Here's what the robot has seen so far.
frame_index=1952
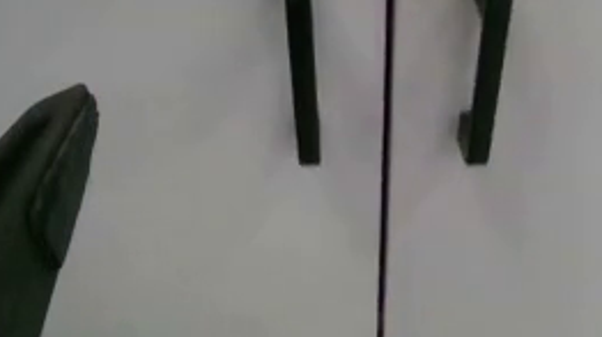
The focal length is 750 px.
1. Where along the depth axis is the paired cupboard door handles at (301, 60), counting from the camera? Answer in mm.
297 millimeters
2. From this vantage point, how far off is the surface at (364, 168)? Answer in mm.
367 millimeters
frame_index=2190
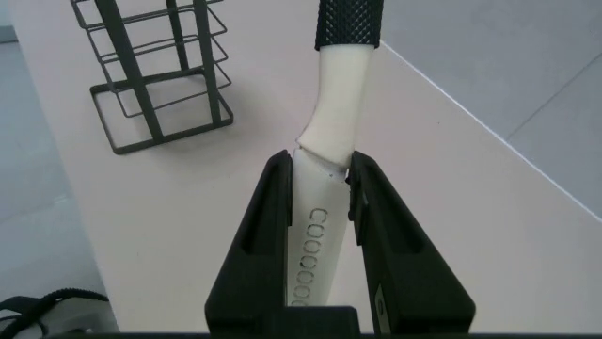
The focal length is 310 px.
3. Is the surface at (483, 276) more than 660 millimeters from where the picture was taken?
no
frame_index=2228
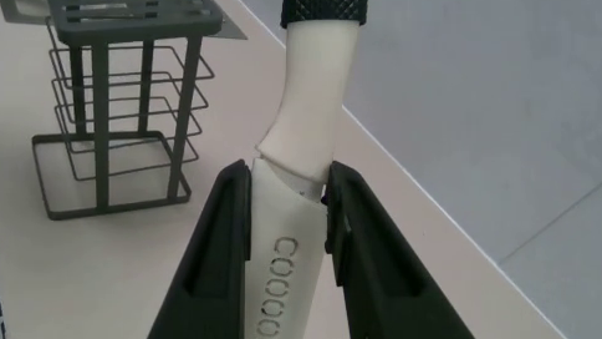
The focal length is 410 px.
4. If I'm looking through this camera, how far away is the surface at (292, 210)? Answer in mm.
121 millimeters
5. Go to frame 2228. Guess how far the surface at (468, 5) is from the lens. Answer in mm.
541 millimeters
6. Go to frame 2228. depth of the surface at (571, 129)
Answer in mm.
465 millimeters
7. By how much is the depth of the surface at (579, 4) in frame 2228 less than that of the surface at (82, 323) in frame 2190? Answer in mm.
309 millimeters
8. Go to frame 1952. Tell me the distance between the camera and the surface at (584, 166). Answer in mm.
363 millimeters
